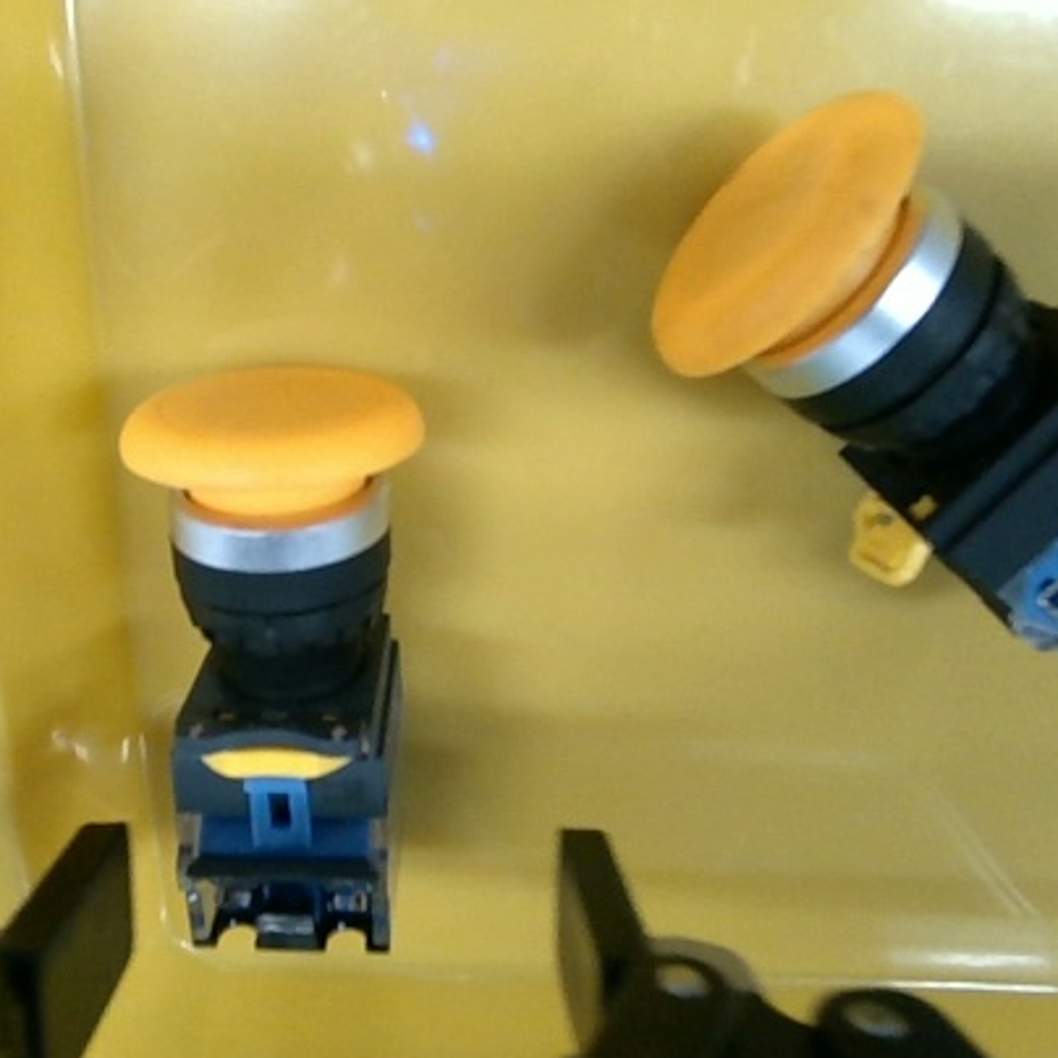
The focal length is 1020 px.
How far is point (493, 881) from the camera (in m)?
0.184
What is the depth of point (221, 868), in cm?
14.0
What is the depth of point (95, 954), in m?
0.141
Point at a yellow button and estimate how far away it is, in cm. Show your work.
Pixel: (281, 441)
Endpoints: (121, 443), (420, 443)
Span in pixels = 420 − 121 = 299 px
Real span ≈ 3.7 cm
Depth = focal length × real span ÷ span in pixels = 1020 × 3.7 ÷ 299 = 12.6 cm
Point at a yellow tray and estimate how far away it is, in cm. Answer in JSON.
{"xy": [134, 132], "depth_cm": 13.8}
